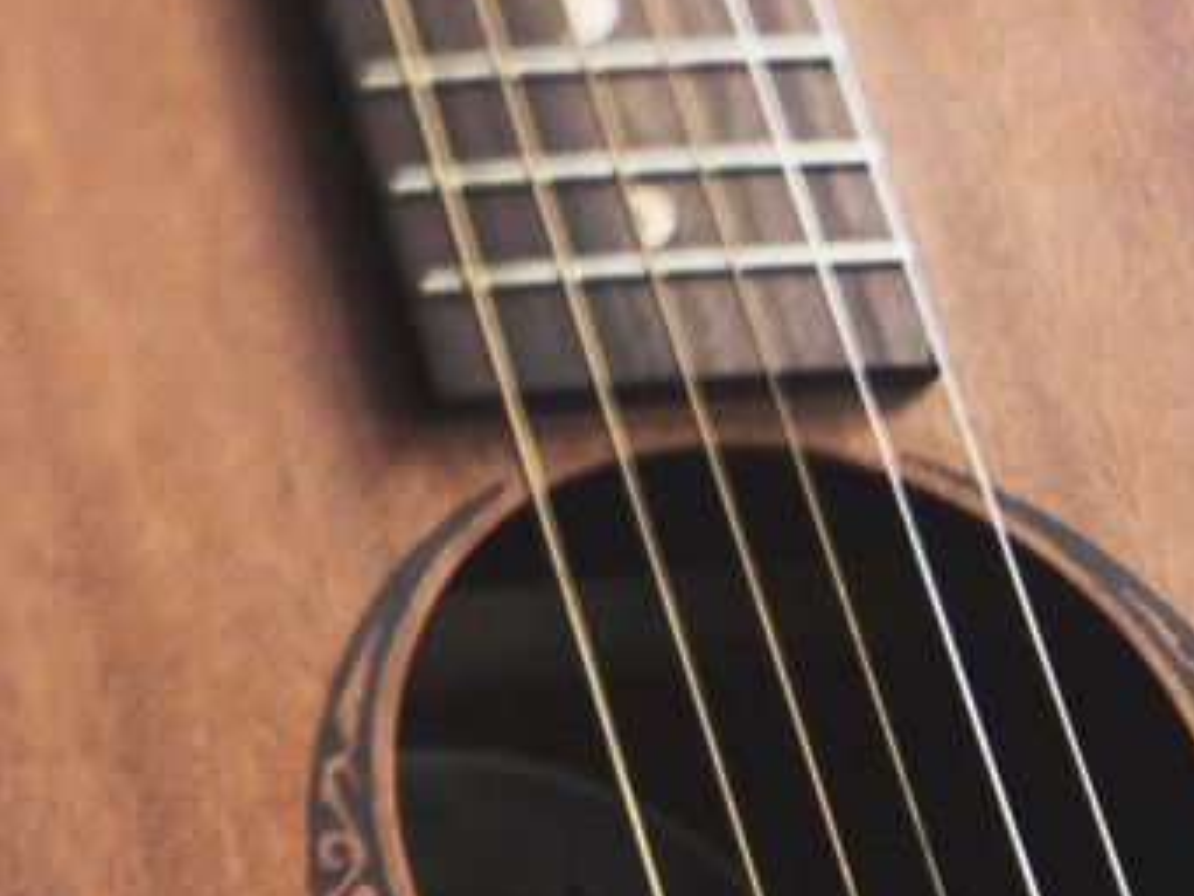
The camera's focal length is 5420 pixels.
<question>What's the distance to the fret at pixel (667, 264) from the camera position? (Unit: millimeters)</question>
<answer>578 mm</answer>
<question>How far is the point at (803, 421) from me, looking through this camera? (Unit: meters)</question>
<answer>0.578 m</answer>
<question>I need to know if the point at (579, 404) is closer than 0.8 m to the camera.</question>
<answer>yep</answer>
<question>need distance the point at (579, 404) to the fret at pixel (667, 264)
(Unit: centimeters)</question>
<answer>2.1 cm</answer>
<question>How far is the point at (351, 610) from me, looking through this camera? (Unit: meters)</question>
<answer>0.540 m</answer>
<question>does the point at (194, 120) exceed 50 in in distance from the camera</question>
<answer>nope</answer>
